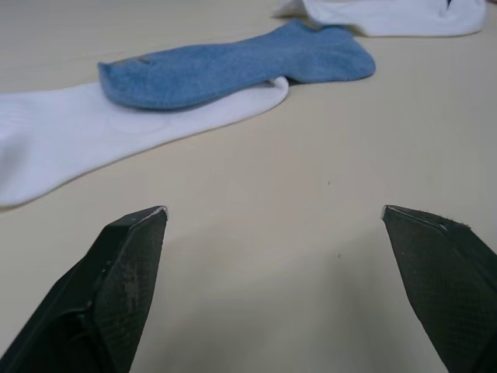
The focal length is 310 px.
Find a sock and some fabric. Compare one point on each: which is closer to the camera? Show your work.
Sock: pixel (183, 77), depth ~ 21.7 cm
Fabric: pixel (375, 17), depth ~ 32.0 cm
Depths: 21.7 < 32.0
Closer: sock
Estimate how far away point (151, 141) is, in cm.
18.3
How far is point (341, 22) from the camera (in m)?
0.290
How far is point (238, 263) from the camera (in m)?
0.120
